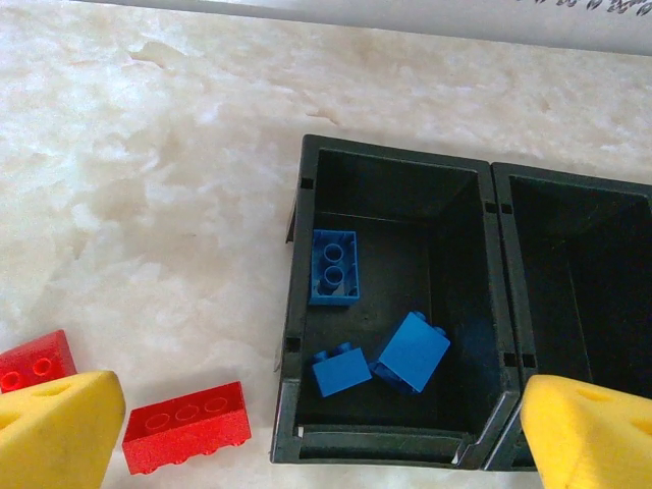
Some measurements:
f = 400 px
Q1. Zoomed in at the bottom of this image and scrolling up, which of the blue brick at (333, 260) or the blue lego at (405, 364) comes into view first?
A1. the blue lego

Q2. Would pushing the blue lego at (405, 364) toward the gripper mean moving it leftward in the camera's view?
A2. yes

